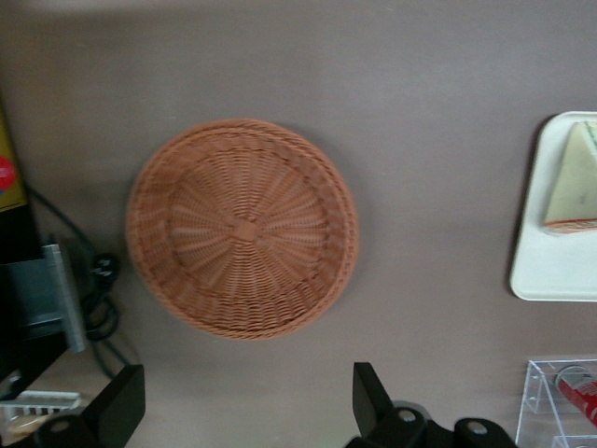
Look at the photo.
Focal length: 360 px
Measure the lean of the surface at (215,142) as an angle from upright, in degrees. approximately 33 deg
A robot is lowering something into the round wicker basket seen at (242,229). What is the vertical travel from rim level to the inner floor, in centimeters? approximately 4.3 cm
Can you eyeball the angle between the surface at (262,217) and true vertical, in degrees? approximately 89 deg
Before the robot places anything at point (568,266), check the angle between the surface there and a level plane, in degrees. approximately 1 deg
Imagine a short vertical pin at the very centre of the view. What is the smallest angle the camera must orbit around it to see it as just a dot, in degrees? approximately 15 deg
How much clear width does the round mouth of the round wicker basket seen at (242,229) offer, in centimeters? approximately 27.6 cm
